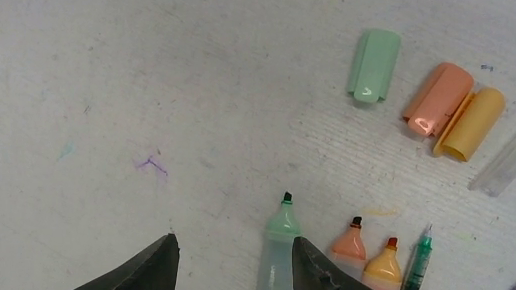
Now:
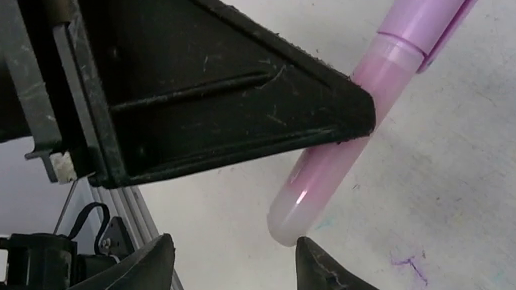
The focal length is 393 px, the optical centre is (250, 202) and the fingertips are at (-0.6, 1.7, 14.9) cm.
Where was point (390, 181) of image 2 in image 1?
[116, 98]
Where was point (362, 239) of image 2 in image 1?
[105, 155]
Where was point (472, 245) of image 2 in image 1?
[191, 133]
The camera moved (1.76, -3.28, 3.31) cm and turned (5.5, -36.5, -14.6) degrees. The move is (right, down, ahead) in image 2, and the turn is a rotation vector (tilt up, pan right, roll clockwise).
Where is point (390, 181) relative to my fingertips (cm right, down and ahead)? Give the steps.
Same point in image 1: (116, 98)
Lens distortion: small
With the camera's turn undone = (116, 98) rotated by (-5.5, 36.5, 14.6) degrees = (399, 140)
Disparity in y = 140 - 181 = -41 px
Pixels from centre = 140 - 202 = -62 px
Depth = (focal length * move down - pixels from centre * move ahead) / disparity = (393 * (-3.28) - (-62) * 3.31) / (-41) = (-1289.04 - (-205.22)) / (-41) = -1083.82 / (-41) = 26.4 cm
Right of the camera = (x - centre x) * depth / focal length = (390 - 250) * 26.4 / 393 = 9.4 cm
Down from the camera = (y - centre y) * depth / focal length = (181 - 202) * 26.4 / 393 = -1.4 cm
Offset = (right, down, depth) - fingertips = (9.4, -1.4, 26.4) - (-0.6, 1.7, 14.9) = (10.0, -3.1, 11.5) cm
Between the fingers? no
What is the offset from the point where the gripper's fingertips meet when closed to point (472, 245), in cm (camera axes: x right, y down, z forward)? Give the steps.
Same point in image 1: (191, 133)
Lens distortion: small
With the camera's turn undone = (191, 133) rotated by (-5.5, 36.5, 14.6) degrees = (473, 187)
Disparity in y = 187 - 245 = -58 px
Pixels from centre = 187 - 202 = -15 px
Depth = (focal length * move down - pixels from centre * move ahead) / disparity = (393 * (-3.28) - (-15) * 3.31) / (-58) = (-1289.04 - (-49.65)) / (-58) = -1239.39 / (-58) = 21.4 cm
Right of the camera = (x - centre x) * depth / focal length = (472 - 250) * 21.4 / 393 = 12.1 cm
Down from the camera = (y - centre y) * depth / focal length = (245 - 202) * 21.4 / 393 = 2.3 cm
Offset = (right, down, depth) - fingertips = (12.1, 2.3, 21.4) - (-0.6, 1.7, 14.9) = (12.7, 0.6, 6.5) cm
Between the fingers? no
